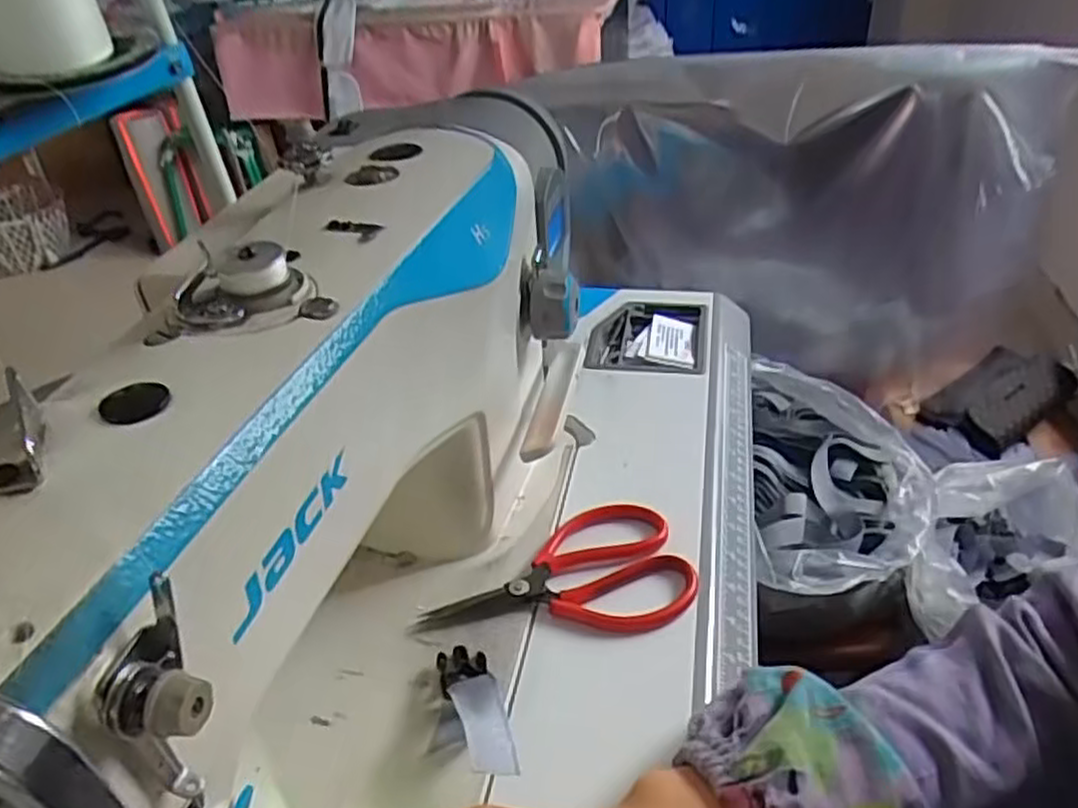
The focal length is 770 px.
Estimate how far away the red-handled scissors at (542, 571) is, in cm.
45.6
